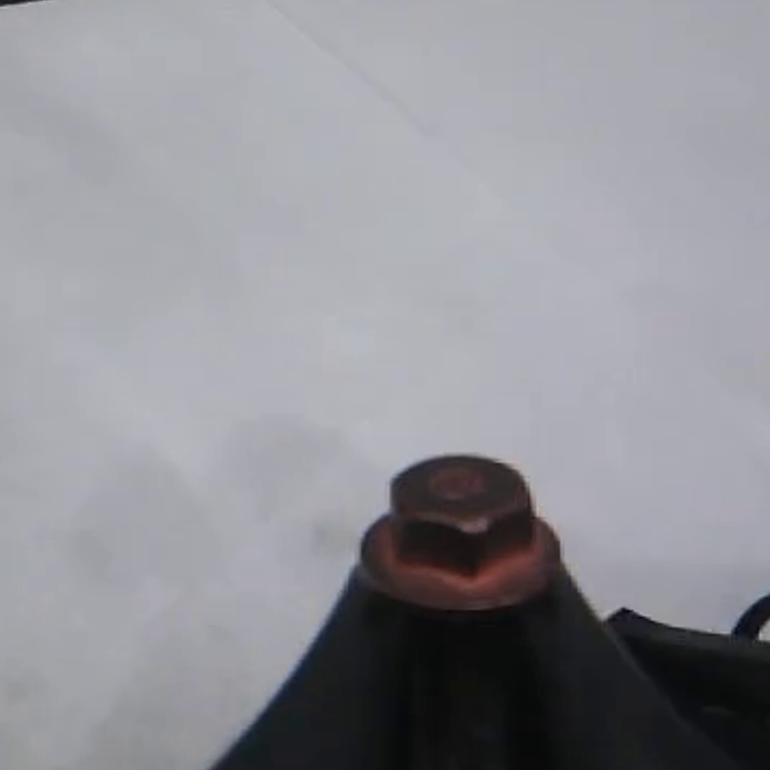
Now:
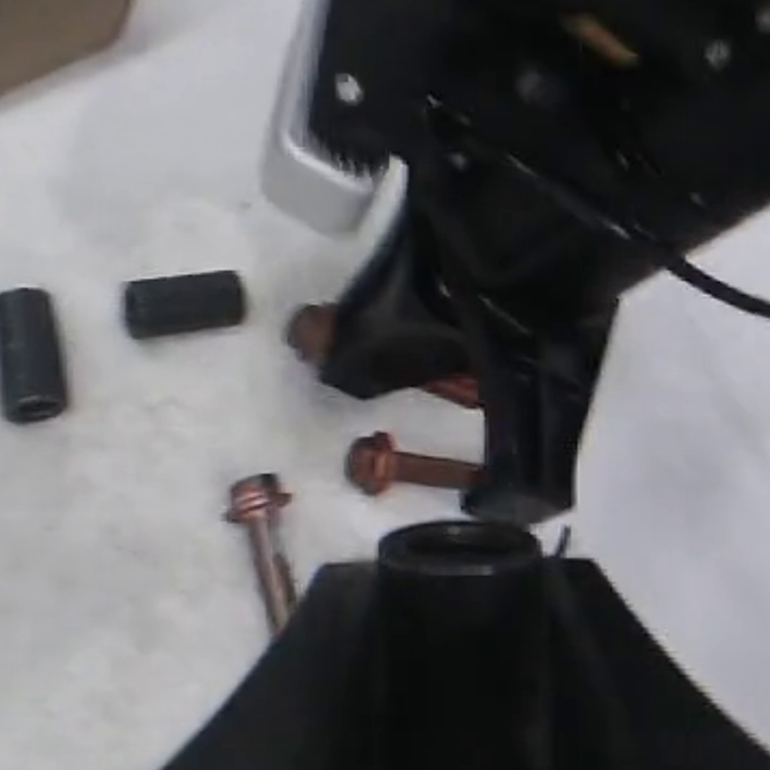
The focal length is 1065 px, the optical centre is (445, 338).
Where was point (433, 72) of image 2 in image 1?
moved
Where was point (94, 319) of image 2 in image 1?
out of view
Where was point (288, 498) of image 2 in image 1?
out of view
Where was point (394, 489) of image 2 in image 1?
out of view
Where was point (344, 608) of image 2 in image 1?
on the gripper
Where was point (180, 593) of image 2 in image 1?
out of view
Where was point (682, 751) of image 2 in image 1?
on the gripper
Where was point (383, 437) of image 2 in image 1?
out of view
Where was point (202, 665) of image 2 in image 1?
out of view
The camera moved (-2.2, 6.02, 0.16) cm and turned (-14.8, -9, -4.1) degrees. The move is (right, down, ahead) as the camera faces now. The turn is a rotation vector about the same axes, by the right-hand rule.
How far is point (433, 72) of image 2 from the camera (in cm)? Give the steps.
Same point in image 1: it moved, so can't triangulate
Depth ≈ 19.7 cm
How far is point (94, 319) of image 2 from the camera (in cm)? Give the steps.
Same point in image 1: out of view, so can't triangulate
Depth ≈ 31.5 cm
